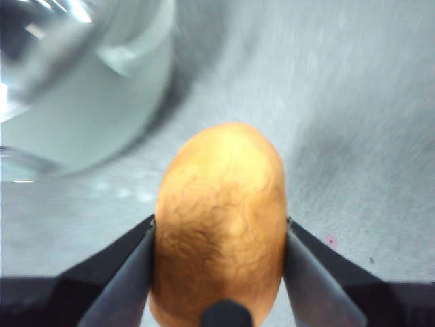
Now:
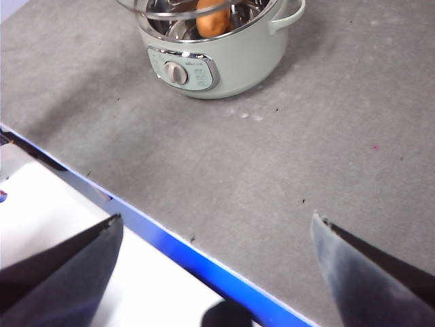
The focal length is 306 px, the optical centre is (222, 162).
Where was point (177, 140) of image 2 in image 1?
[20, 253]
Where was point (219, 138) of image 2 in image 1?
[86, 243]
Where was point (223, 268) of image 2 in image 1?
out of view
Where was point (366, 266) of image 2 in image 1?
on the gripper
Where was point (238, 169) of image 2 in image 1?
hidden
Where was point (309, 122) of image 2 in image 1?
hidden
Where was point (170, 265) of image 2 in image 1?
out of view
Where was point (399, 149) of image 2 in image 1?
[368, 243]
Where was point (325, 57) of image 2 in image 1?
[244, 66]
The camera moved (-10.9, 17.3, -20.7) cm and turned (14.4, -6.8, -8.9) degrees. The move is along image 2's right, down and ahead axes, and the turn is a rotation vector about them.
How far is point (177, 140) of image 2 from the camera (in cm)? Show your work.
Same point in image 1: (20, 253)
Lens distortion: small
With the camera's turn undone = (20, 253) rotated by (-14.4, 6.8, 8.9) degrees = (35, 302)
Shift in y = 302 − 140 = 162 px
Pixels from centre = 302 − 162 = 140 px
Depth = (focal length × move down − pixels from centre × move ahead) ÷ shift = (306 × 17.3 − 140 × (-20.7)) ÷ 162 = (5293.8 − (-2898)) ÷ 162 = 8191.8 ÷ 162 = 50.6 cm
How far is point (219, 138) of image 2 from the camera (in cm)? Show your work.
Same point in image 1: (86, 243)
Lens distortion: small
With the camera's turn undone = (86, 243) rotated by (-14.4, 6.8, 8.9) degrees = (100, 305)
Shift in y = 305 − 138 = 167 px
Pixels from centre = 305 − 162 = 143 px
Depth = (focal length × move down − pixels from centre × move ahead) ÷ shift = (306 × 17.3 − 143 × (-20.7)) ÷ 167 = (5293.8 − (-2960.1)) ÷ 167 = 8253.9 ÷ 167 = 49.4 cm
